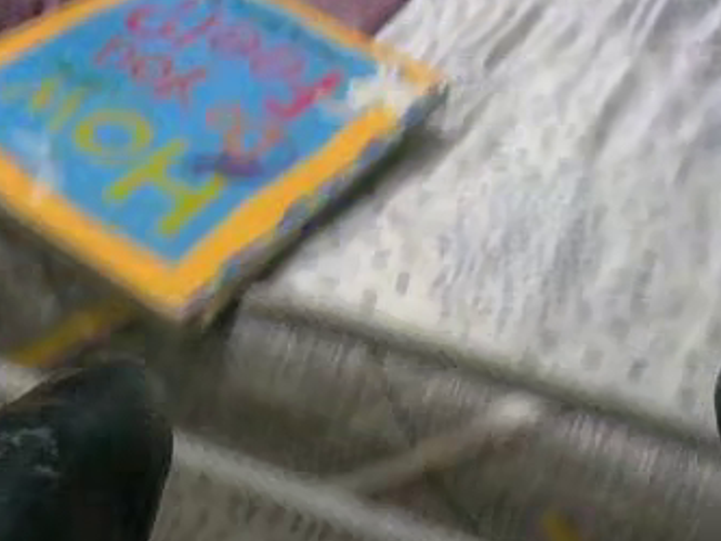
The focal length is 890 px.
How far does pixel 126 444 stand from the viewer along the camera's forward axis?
0.086 meters

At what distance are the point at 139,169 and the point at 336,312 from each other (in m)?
0.104

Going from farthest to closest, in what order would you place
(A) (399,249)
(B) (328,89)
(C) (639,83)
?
(C) (639,83), (B) (328,89), (A) (399,249)

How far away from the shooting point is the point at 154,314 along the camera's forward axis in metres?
0.330

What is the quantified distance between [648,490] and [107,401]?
25.6cm

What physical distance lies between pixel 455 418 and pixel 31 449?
0.844ft

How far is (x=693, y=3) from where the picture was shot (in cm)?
58.5

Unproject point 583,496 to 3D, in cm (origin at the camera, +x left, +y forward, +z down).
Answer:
(-7.9, 30.5, 8.0)

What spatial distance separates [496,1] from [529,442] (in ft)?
1.143

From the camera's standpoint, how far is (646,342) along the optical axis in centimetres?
33.5

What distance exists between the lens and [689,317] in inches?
13.72

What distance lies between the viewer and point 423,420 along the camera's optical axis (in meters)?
0.320

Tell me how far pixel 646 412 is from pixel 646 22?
1.089 feet

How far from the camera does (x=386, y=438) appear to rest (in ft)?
1.066

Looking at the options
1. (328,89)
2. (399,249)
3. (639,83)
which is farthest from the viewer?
(639,83)

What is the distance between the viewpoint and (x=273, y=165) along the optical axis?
382mm

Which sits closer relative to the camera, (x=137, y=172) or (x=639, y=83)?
(x=137, y=172)

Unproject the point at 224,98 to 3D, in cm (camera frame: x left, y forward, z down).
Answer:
(6.1, 40.6, -7.7)

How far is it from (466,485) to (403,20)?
316 millimetres

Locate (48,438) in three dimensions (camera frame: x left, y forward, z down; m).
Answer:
(0.025, 0.072, 0.014)

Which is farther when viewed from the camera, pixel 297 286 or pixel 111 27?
pixel 111 27

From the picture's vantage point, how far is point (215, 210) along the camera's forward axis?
1.178ft

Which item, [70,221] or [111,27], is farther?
[111,27]
